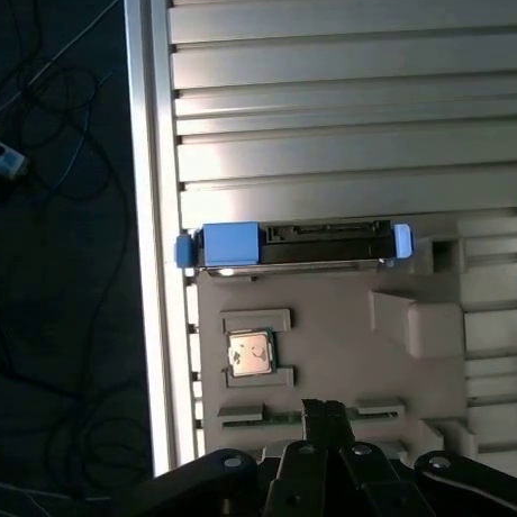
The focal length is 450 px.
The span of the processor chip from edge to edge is 1.4 inches.
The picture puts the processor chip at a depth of 13.8 inches.
